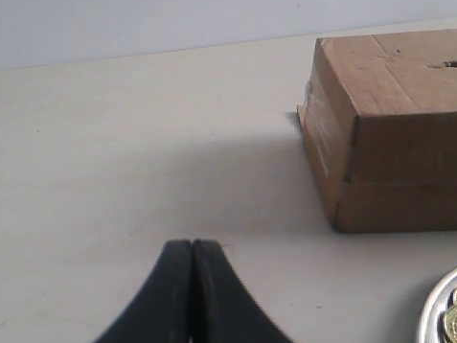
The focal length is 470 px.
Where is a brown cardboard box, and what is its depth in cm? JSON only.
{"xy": [400, 108], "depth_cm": 30.3}
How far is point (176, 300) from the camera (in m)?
0.086
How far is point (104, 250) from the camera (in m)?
0.372
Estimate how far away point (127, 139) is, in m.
0.502
